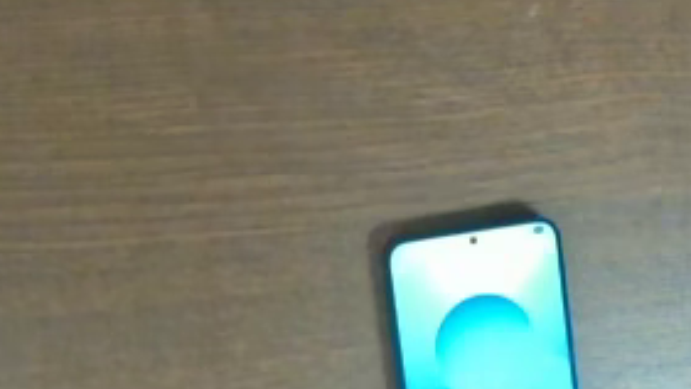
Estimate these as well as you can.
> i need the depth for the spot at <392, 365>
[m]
0.338 m
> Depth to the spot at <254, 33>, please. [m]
0.319 m
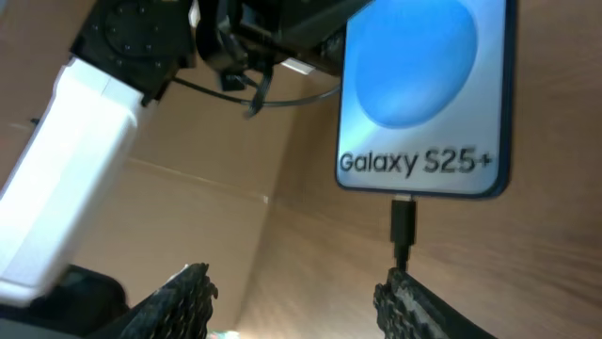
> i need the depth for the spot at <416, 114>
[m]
0.124 m
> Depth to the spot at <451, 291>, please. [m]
0.300 m
